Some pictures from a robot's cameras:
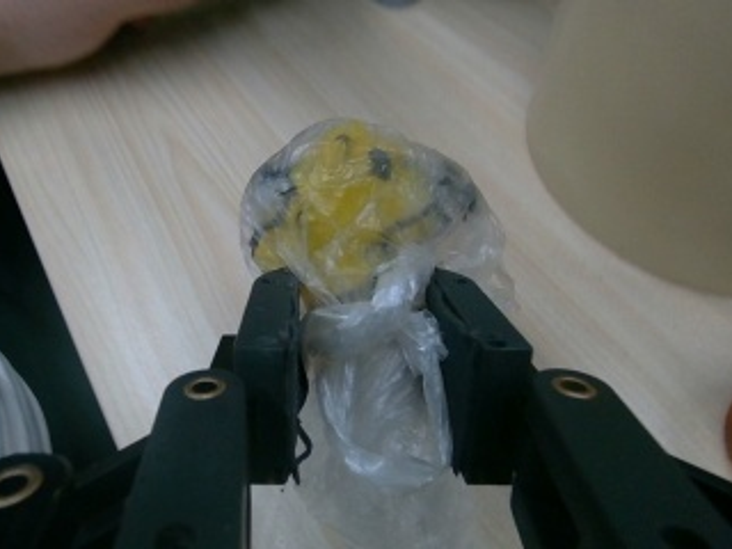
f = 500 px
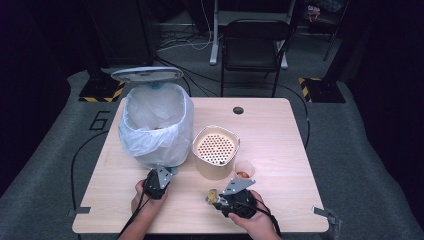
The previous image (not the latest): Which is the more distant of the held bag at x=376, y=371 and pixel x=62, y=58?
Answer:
pixel x=62, y=58
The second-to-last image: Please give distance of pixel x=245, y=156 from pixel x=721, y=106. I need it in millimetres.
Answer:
154 mm
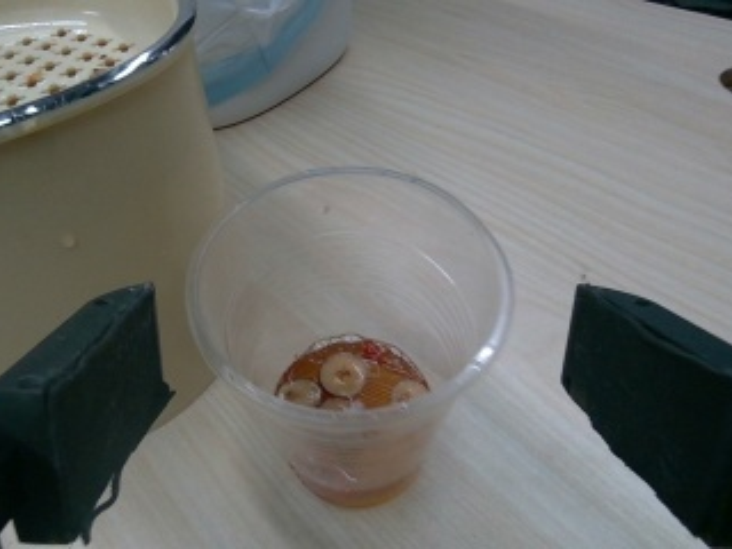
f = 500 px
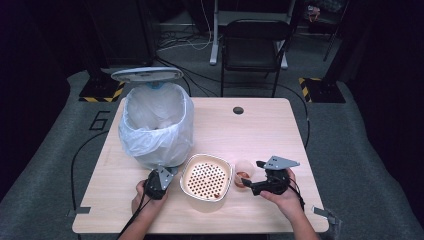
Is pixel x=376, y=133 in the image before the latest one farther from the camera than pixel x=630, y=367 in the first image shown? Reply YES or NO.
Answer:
YES
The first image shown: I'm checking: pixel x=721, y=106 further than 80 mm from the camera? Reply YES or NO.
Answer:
YES
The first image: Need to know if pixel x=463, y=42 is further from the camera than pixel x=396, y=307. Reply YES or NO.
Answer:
YES
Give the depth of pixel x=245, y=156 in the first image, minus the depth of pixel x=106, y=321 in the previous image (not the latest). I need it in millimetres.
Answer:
131 mm
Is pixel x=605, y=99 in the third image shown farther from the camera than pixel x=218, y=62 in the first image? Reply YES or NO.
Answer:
YES
